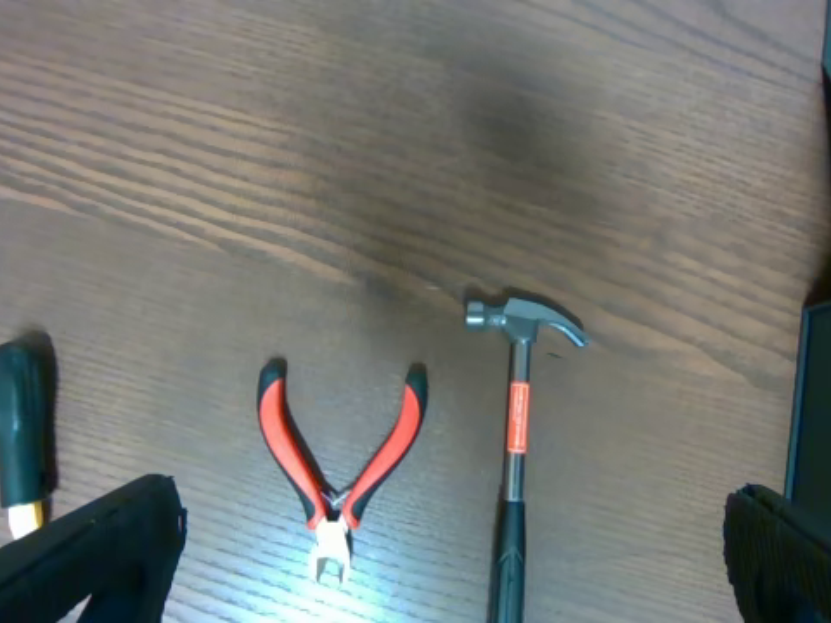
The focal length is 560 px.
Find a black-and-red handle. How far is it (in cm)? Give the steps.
Position in the image: (405, 431)
Opposite edges: (352, 526), (425, 379)
Apparent size = sqrt((425 - 352)^2 + (526 - 379)^2) = 164 px
Physical size ≈ 8.0 cm
Distance = focal length * physical size / apparent size = 560 * 8.0 / 164 = 27.3 cm
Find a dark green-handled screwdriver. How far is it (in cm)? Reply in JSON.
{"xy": [21, 379], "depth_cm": 26.3}
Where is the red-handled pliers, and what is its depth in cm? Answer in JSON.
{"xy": [333, 507], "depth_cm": 27.7}
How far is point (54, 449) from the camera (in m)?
0.273
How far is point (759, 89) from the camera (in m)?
0.347
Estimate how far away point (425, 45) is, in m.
0.332
